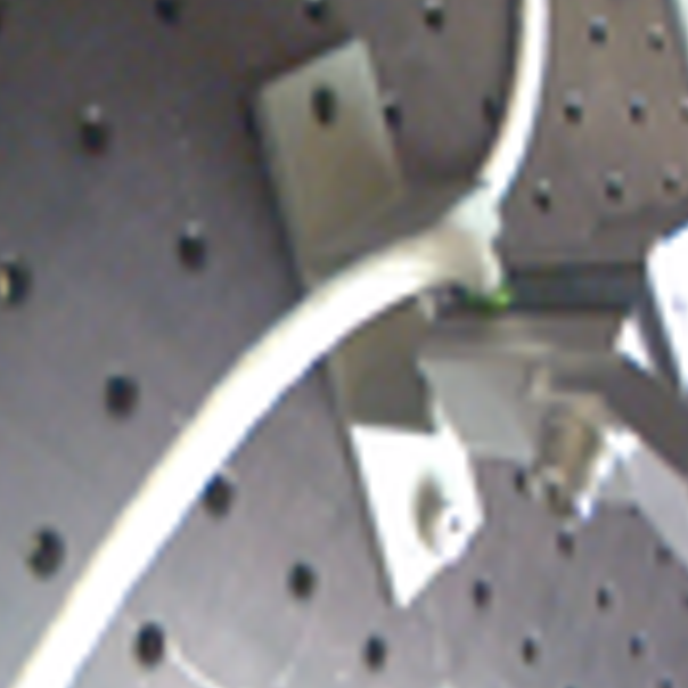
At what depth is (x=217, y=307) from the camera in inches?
6.26

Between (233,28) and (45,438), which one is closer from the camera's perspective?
(45,438)

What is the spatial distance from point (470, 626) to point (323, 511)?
2.03 inches

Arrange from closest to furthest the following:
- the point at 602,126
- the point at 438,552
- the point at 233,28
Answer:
the point at 233,28
the point at 438,552
the point at 602,126

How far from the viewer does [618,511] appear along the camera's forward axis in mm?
243

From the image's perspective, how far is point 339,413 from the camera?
0.579ft

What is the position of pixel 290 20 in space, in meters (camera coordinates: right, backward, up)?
(-0.011, -0.170, 0.049)

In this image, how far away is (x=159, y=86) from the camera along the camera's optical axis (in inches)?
5.97

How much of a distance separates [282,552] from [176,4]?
0.272ft

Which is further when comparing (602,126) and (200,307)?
(602,126)

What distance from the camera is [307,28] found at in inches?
6.81

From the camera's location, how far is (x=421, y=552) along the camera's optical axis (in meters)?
0.19

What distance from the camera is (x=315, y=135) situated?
17.0 centimetres

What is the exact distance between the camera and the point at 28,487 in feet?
0.45

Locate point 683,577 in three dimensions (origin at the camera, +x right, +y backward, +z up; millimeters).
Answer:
(114, -269, -58)

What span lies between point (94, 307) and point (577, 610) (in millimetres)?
152

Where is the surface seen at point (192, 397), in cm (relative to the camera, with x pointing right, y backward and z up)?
(-2.8, -15.6, -0.7)

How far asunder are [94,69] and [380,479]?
0.09 meters

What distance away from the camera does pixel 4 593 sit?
0.434 ft

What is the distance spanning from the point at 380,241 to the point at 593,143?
0.341 feet

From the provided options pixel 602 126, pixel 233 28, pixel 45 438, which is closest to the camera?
pixel 45 438

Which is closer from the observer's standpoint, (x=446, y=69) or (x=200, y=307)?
(x=200, y=307)
